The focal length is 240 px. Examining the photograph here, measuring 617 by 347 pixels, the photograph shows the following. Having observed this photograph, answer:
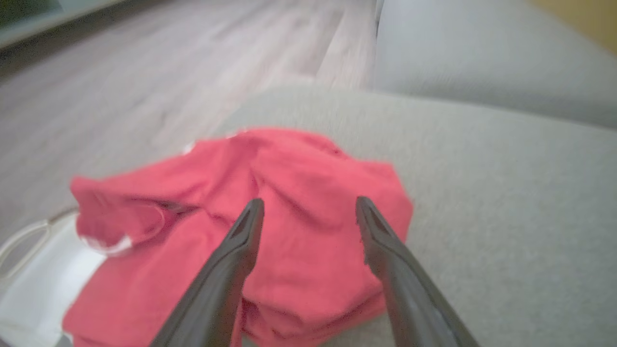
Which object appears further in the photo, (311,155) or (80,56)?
(80,56)

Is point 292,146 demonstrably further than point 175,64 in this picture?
No

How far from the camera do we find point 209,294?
62 mm

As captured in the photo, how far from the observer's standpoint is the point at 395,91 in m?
0.499

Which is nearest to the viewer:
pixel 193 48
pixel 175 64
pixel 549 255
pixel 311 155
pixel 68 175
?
pixel 311 155

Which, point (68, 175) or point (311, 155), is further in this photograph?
point (68, 175)

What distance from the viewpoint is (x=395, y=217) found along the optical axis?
0.111 meters

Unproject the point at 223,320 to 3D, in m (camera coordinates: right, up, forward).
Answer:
(-0.022, -0.036, 0.061)

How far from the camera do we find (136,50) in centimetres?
129.3

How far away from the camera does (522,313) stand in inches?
5.20

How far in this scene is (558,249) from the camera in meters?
0.156

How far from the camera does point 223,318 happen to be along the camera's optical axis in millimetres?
62

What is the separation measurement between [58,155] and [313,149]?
1.029 meters

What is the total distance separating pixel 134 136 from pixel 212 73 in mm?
493

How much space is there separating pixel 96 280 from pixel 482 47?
0.677 metres

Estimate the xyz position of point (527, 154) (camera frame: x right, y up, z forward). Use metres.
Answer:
(0.215, 0.028, 0.223)

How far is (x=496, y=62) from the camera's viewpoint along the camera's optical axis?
430mm

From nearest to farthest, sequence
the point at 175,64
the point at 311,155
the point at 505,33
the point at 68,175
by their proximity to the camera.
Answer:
the point at 311,155 → the point at 505,33 → the point at 68,175 → the point at 175,64

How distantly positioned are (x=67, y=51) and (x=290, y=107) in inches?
73.41

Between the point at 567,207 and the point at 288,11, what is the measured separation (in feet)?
7.085

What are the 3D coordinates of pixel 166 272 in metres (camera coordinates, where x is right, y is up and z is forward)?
(-0.084, -0.052, 0.137)

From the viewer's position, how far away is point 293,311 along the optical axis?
98mm

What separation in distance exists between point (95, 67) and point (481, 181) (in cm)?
168.3
